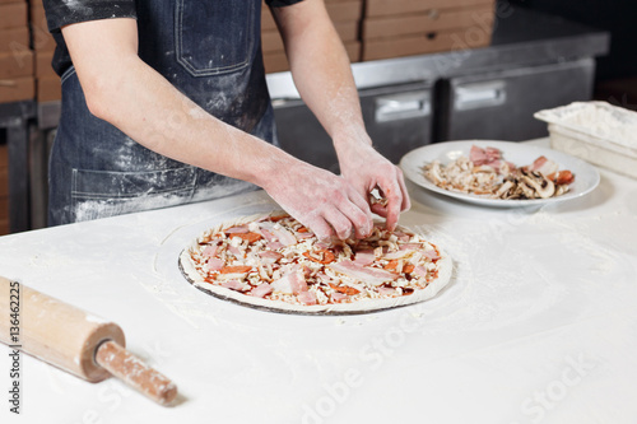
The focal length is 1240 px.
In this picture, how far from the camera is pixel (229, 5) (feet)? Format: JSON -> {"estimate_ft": 5.6}
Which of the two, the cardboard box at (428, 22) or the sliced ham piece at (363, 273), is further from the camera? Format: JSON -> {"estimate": "cardboard box"}
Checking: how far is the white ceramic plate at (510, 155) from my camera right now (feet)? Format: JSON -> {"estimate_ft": 6.1}
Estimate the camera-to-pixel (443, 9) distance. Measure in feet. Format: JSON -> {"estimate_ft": 8.4}
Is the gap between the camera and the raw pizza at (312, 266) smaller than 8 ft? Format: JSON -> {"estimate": true}
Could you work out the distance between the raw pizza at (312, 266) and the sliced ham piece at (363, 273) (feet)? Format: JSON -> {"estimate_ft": 0.2}
